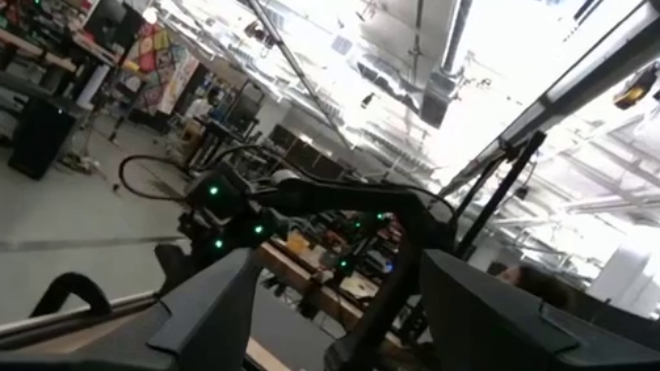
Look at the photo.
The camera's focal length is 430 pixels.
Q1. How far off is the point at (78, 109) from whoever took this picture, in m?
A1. Roughly 3.370 metres.

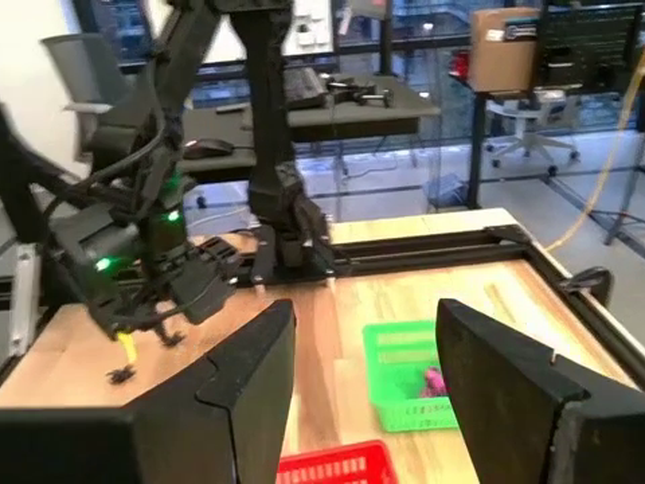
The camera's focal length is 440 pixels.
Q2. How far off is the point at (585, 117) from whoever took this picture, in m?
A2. Roughly 3.352 metres.

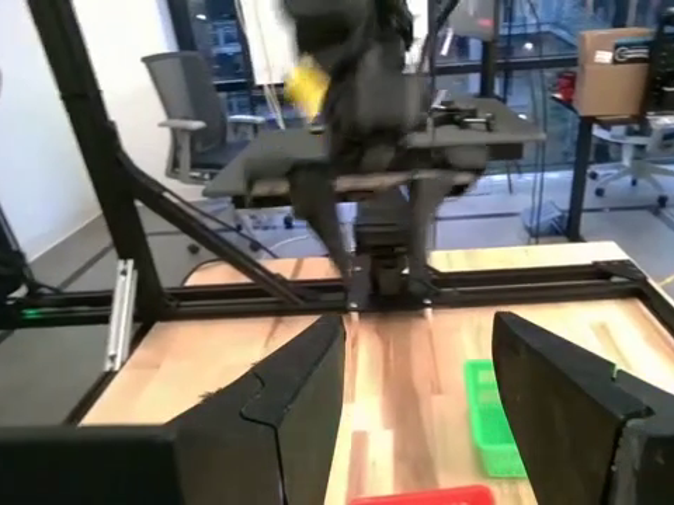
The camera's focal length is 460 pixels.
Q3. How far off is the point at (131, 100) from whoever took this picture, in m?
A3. Roughly 3.258 metres.

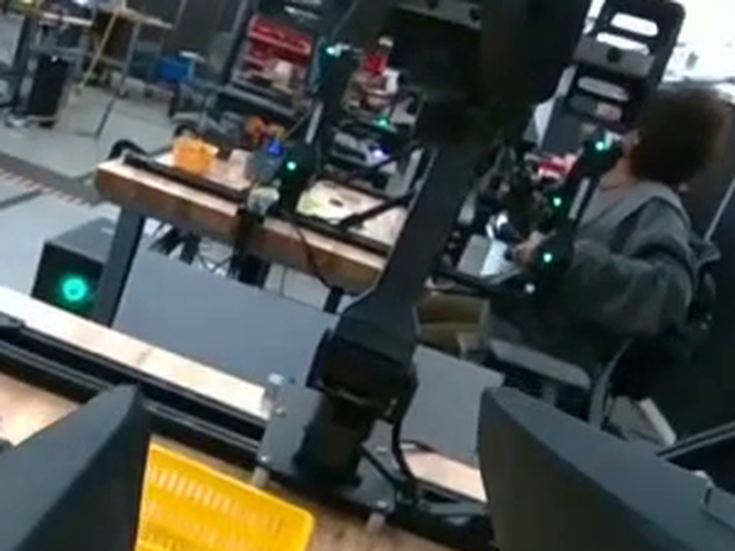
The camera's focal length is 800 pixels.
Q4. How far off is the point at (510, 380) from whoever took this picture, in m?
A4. Roughly 2.051 metres.

